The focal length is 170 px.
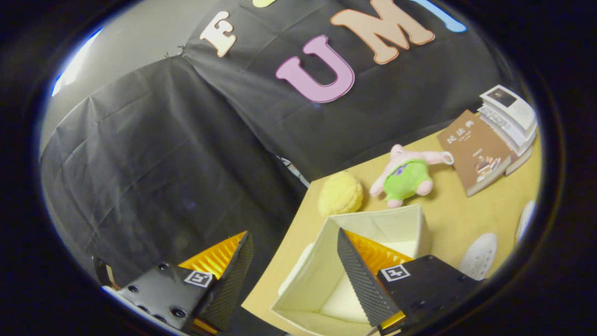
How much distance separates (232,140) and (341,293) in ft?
2.865

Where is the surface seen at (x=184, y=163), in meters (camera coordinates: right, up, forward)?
(-0.507, 0.025, 0.648)

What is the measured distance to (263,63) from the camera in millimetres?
681

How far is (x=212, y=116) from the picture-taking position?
808mm

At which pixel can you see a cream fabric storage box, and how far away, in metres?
(374, 217), 0.273 metres

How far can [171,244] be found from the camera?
48.2 cm

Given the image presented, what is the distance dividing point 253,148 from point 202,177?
0.343m

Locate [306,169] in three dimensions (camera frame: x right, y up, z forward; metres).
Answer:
(0.046, -0.012, 1.007)

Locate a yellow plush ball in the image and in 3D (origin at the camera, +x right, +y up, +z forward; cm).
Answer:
(340, 194), at (13.0, -9.3, 50.8)

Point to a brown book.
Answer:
[479, 153]

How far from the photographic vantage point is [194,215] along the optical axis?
0.601 metres

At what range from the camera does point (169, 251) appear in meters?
0.460

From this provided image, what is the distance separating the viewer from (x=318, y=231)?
0.562 m

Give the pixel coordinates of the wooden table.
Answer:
(458, 212)

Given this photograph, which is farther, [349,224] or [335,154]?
[335,154]

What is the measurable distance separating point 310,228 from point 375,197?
0.880 feet

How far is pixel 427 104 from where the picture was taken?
0.522 meters

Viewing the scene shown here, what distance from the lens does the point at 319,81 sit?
2.170 ft

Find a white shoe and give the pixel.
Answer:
[479,258]

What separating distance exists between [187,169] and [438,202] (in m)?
0.912

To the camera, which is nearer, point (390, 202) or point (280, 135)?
point (390, 202)
